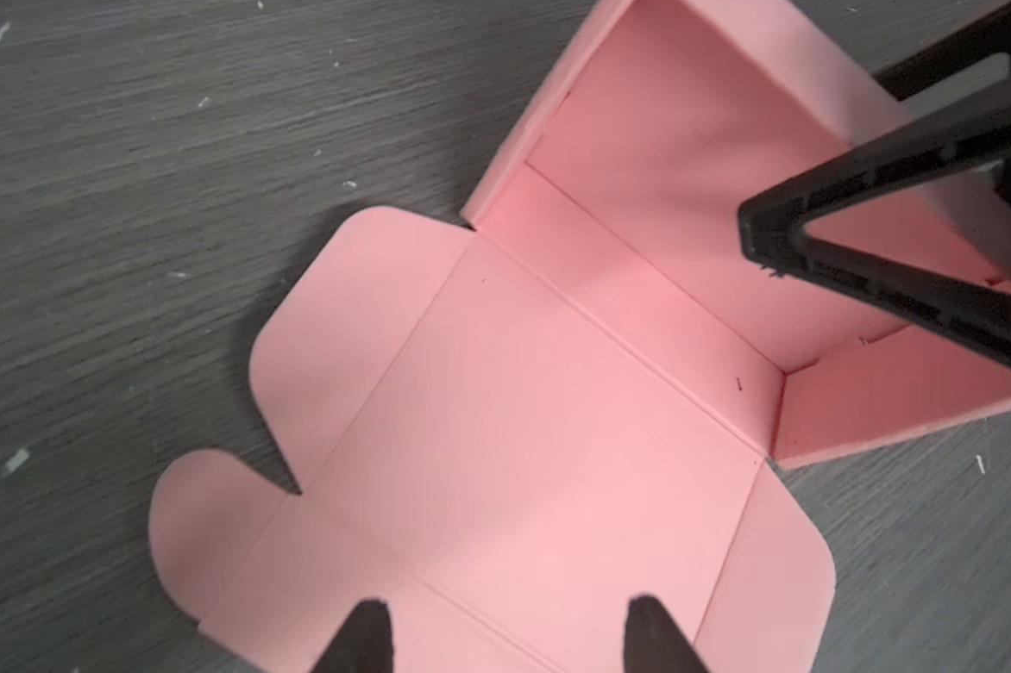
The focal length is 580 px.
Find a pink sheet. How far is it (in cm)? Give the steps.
Position in the image: (518, 387)
Endpoints: (366, 210), (832, 576)
Size in the image = √((832 − 366)² + (576 − 210)²) = 593 px
Actual size ≈ 22.4 cm
Distance = focal length × actual size ÷ size in the image = 580 × 22.4 ÷ 593 = 21.9 cm
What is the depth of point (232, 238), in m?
0.187
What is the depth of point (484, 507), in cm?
19.3
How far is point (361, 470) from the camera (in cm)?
18.3
